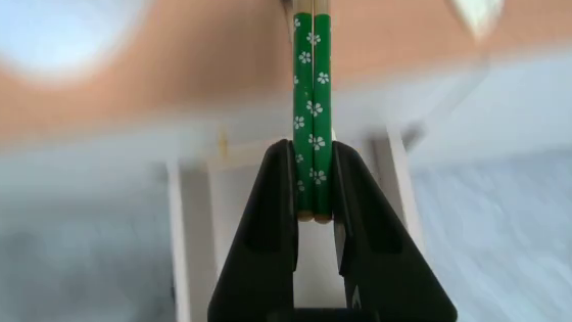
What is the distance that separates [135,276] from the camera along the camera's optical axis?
3.149 ft

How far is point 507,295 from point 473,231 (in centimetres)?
17.0

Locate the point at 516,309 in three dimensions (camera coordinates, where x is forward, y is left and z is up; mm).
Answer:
(809, -558, -360)

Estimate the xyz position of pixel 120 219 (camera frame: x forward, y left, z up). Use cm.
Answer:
(99.3, 49.2, -17.3)

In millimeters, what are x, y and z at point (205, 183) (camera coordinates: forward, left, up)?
(625, 149, -42)

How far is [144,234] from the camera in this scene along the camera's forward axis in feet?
3.196

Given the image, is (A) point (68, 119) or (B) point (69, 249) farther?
(B) point (69, 249)

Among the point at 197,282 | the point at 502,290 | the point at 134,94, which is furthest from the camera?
the point at 502,290

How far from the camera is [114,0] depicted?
0.816 feet

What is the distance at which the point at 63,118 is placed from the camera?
24.2 centimetres

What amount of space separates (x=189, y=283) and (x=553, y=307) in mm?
857

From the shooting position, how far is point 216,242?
622mm

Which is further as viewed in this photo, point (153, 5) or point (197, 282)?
point (197, 282)

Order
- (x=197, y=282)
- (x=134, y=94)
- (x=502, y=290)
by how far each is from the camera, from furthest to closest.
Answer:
(x=502, y=290)
(x=197, y=282)
(x=134, y=94)

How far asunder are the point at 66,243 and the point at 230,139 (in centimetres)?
94.3

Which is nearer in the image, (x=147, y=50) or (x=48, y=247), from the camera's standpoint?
(x=147, y=50)

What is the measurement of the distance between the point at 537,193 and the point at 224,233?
774 mm

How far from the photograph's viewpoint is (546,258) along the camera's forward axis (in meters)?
0.815

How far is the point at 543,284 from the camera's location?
2.660 feet

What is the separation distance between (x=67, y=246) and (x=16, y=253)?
0.565 feet

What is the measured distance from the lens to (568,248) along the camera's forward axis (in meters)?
0.817

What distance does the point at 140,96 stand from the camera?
23.6cm

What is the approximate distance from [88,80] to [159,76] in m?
0.056
